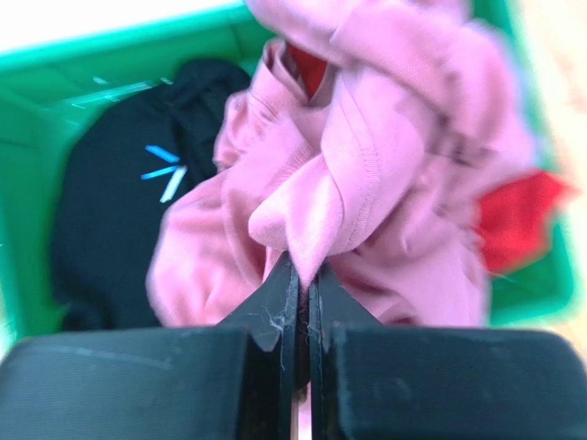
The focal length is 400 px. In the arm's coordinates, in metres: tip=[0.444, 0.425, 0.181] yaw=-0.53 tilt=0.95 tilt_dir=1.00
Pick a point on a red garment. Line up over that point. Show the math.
Red garment: pixel (515, 220)
Going straight down, the gripper lands at: (299, 255)
Error right in the image ≈ 0.130 m
Error up in the image ≈ 0.022 m
Image right, in the arm's axes = (cos(yaw), sin(yaw)) = (cos(-0.53), sin(-0.53)) = (0.863, -0.506)
Image up, in the arm's axes = (-sin(yaw), cos(yaw)) = (0.506, 0.863)
Move = error right × image right + error up × image up = 0.130 × (0.863, -0.506) + 0.022 × (0.506, 0.863) = (0.123, -0.047) m
Target = tip + move = (0.444, 0.425) + (0.123, -0.047) = (0.567, 0.378) m
Distance to move = √(0.123² + (-0.047)²) = 0.132 m
Lined up before the move (within 0.02 m)? 0.132 ≥ 0.02, so no
